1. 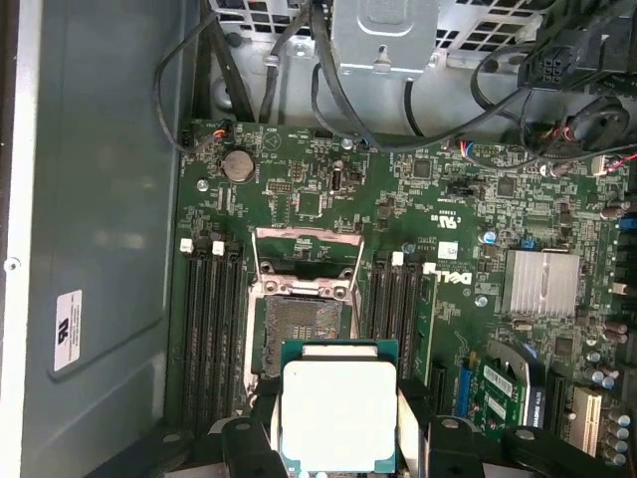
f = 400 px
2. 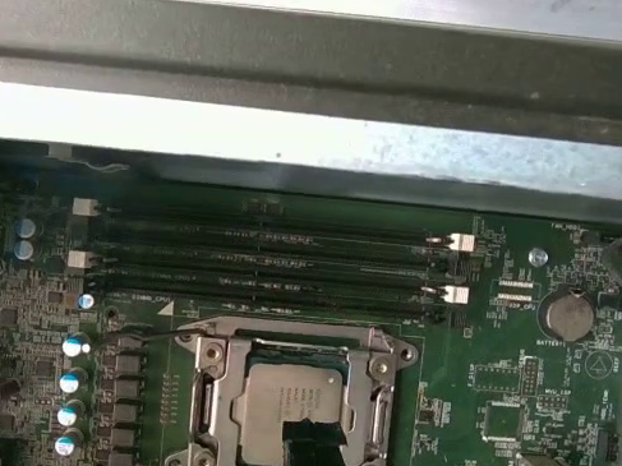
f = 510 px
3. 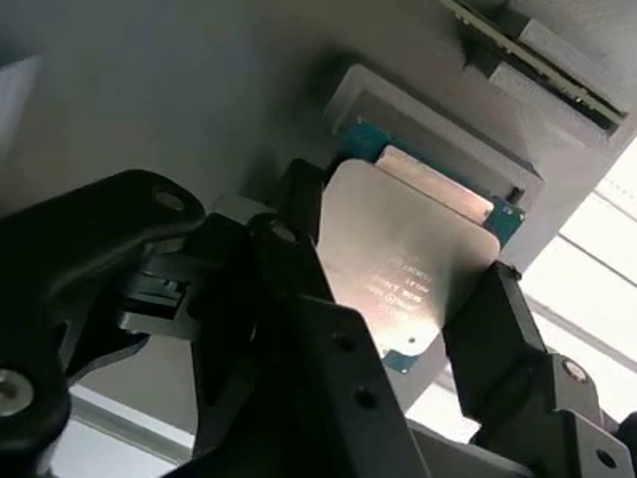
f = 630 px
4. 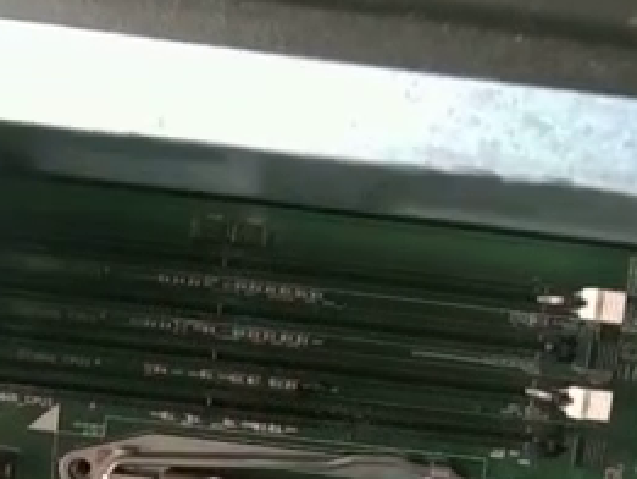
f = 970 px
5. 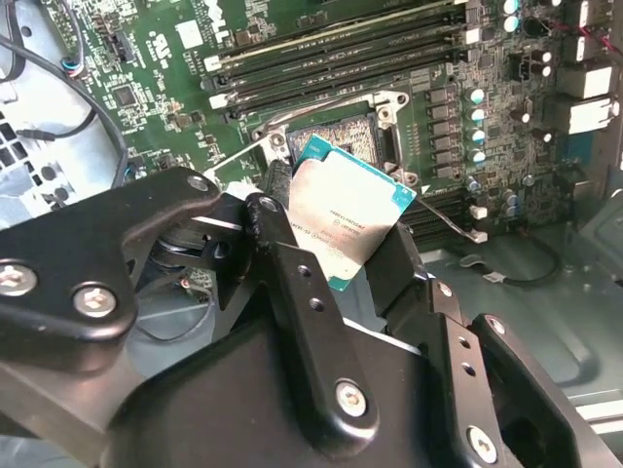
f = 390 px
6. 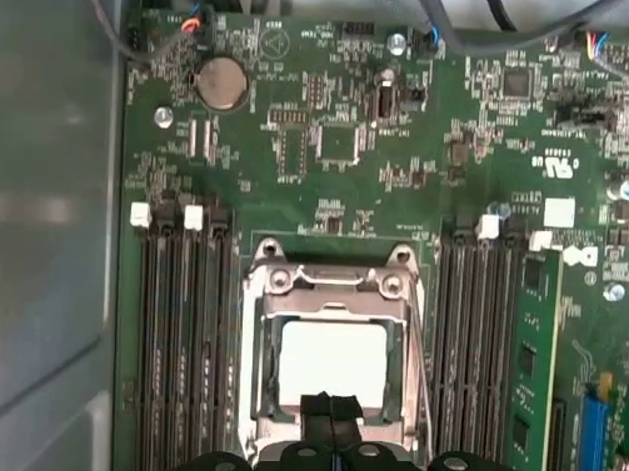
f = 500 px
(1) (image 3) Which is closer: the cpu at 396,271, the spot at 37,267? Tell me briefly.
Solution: the spot at 37,267
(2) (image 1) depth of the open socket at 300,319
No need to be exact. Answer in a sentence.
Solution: Its depth is about 27cm.
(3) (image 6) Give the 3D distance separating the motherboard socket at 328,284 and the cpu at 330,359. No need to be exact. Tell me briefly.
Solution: roughly 3cm
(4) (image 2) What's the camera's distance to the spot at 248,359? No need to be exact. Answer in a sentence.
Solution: It's 21cm away.
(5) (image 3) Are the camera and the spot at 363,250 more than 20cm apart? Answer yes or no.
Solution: no
